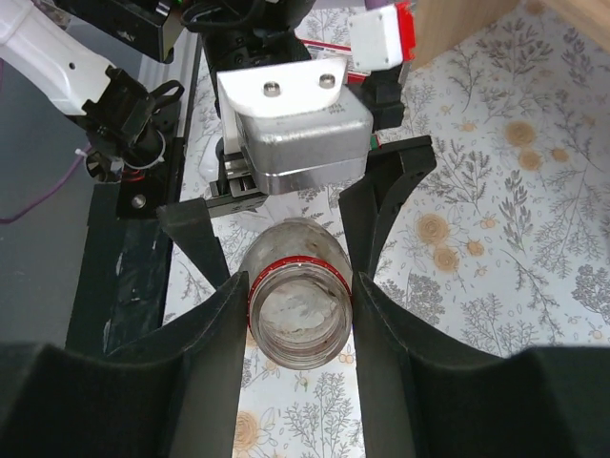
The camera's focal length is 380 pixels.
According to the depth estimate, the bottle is 13.6 cm from the camera.
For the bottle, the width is 3.7 cm.
